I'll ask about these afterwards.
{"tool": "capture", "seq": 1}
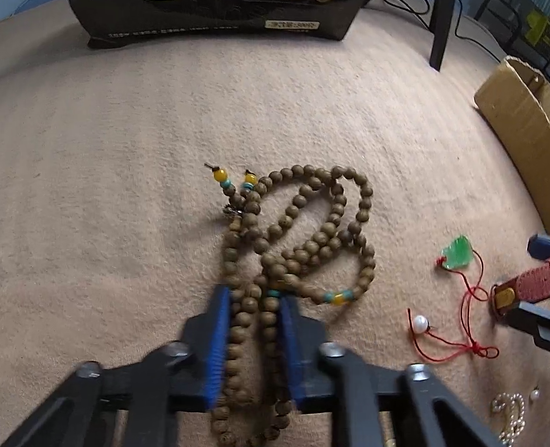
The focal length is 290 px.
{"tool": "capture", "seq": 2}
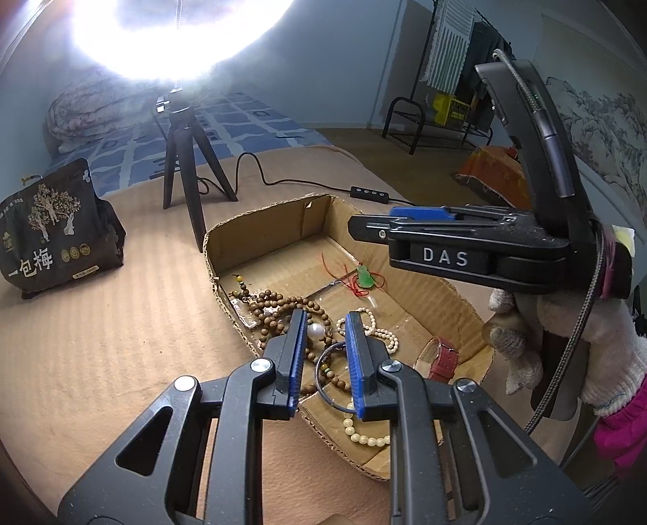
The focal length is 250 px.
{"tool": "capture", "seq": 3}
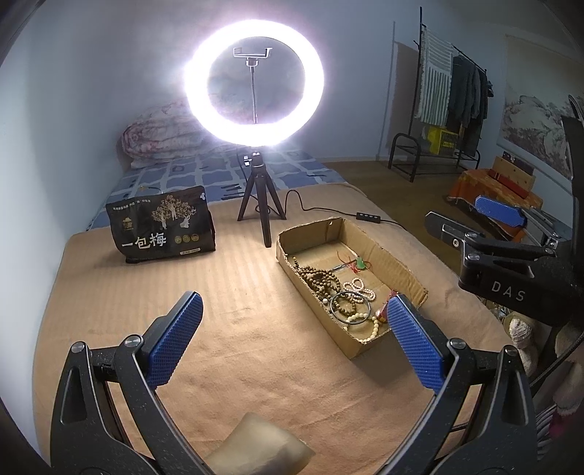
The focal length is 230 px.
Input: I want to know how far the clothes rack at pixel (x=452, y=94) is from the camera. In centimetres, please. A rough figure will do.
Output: 147 centimeters
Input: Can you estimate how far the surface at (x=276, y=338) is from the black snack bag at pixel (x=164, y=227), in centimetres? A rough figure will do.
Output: 31 centimeters
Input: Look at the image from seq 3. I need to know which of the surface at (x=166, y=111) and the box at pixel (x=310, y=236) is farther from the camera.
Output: the surface at (x=166, y=111)
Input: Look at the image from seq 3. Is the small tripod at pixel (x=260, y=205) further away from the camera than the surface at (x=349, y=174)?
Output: no
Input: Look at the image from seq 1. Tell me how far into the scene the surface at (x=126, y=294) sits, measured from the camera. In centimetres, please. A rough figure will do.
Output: 11 centimeters
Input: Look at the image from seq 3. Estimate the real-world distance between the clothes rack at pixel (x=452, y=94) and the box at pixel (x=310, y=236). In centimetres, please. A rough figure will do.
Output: 225 centimeters
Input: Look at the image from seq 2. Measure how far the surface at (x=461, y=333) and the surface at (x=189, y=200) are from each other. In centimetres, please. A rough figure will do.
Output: 34 centimeters
